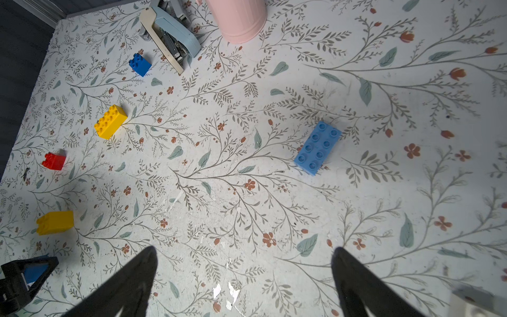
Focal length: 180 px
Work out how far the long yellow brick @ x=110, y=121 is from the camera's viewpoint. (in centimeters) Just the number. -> 36.4
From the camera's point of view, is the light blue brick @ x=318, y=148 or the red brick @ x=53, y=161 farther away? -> red brick
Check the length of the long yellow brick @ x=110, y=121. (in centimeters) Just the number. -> 7.1
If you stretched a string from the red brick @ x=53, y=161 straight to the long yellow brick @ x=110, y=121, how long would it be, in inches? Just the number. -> 6.7
